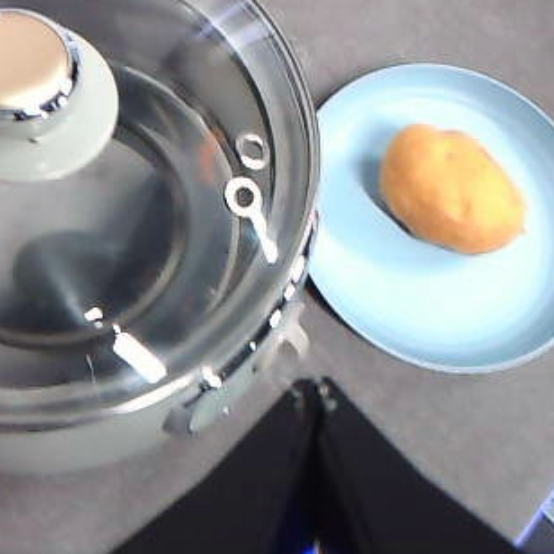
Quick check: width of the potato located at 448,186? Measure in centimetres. Something like 6 cm.
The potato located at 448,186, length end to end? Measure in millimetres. It comes to about 90 mm.
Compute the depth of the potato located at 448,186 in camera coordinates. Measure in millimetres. I'd estimate 463 mm.
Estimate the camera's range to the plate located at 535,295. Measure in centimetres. About 50 cm from the camera.
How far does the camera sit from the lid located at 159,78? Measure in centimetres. Around 44 cm.
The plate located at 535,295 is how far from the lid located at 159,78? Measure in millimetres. Estimated: 259 mm.
